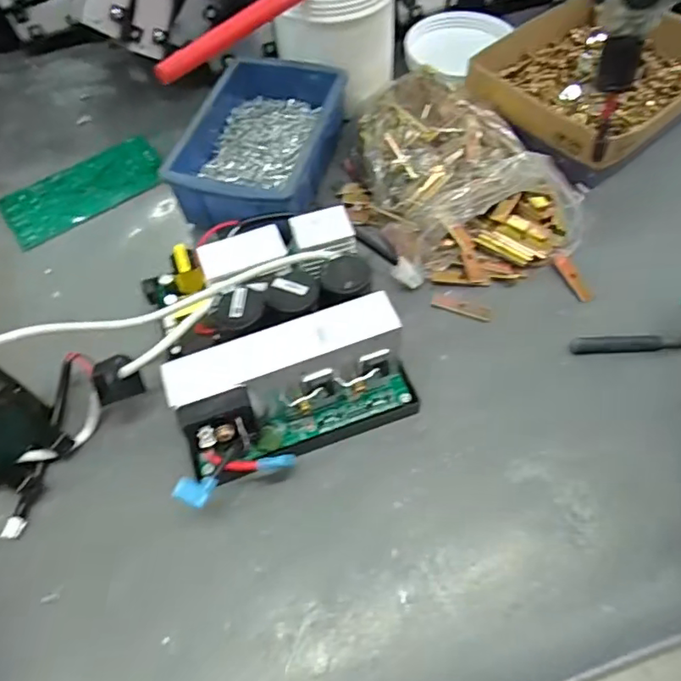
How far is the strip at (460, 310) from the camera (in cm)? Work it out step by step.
Endpoints: (432, 298), (491, 317)
Physical size ~ 4.0 cm
Size in pixels = sqrt((491 - 432)**2 + (317 - 298)**2) = 62 px
Focal length ~ 550 px
Distance = focal length * physical size / size in pixels = 550 * 4.0 / 62 = 35.5 cm
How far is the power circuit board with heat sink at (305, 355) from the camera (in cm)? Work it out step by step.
Endpoints: (164, 395), (394, 308)
Physical size ~ 13.9 cm
Size in pixels = sqrt((394 - 164)**2 + (395 - 308)**2) = 246 px
Distance = focal length * physical size / size in pixels = 550 * 13.9 / 246 = 31.1 cm
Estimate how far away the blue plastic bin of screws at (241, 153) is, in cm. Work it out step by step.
Endpoints: (168, 156), (333, 155)
Physical size ~ 12.3 cm
Size in pixels = sqrt((333 - 168)**2 + (156 - 155)**2) = 165 px
Distance = focal length * physical size / size in pixels = 550 * 12.3 / 165 = 41.0 cm
